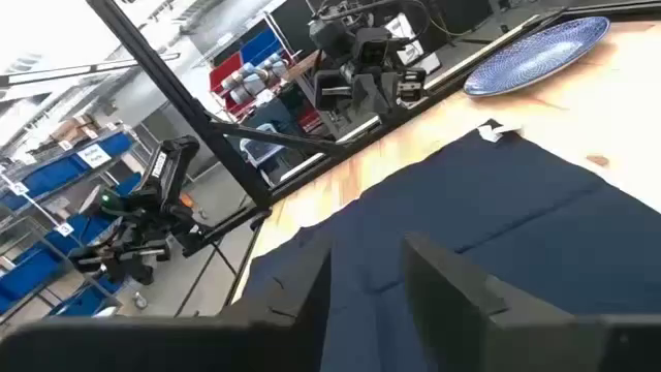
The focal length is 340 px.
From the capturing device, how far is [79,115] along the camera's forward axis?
4067mm

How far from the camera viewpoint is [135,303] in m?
3.00

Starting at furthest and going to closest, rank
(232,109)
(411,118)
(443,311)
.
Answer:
(232,109) → (411,118) → (443,311)

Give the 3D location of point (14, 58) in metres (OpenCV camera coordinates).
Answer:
(-3.163, -1.301, 3.300)

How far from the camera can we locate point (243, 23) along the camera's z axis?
3845mm

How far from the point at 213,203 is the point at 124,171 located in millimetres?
1484

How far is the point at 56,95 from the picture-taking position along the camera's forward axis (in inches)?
155.17

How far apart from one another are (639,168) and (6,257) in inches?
164.60

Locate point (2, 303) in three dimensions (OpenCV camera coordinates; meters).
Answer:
(-2.650, 0.907, 2.664)

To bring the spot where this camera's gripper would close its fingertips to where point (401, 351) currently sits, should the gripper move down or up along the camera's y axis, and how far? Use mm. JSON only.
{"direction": "down", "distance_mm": 116}

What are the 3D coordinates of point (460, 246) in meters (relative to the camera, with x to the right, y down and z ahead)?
(0.126, 0.057, 0.334)

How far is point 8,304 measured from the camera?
105.65 inches

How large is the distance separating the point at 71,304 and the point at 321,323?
3583 mm

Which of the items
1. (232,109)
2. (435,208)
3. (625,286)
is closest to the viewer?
(625,286)

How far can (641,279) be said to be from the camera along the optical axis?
21.5 centimetres

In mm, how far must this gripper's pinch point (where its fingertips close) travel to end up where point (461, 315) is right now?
46

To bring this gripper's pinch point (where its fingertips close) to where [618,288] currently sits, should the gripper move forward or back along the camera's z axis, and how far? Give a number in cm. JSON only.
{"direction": "forward", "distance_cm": 10.9}

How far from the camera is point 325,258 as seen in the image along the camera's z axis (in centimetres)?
8.4

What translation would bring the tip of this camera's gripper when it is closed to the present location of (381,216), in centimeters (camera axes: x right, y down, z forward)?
(5.6, 1.9, 35.8)

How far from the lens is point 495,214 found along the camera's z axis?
34.1 cm

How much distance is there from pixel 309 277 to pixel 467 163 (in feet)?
1.37

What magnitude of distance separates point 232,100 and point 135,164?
2.10 m

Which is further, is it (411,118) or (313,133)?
(313,133)

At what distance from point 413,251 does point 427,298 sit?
0.01 m

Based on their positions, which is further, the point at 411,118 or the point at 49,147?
the point at 49,147

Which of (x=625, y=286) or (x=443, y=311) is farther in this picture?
(x=625, y=286)

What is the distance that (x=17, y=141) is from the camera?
3860 mm
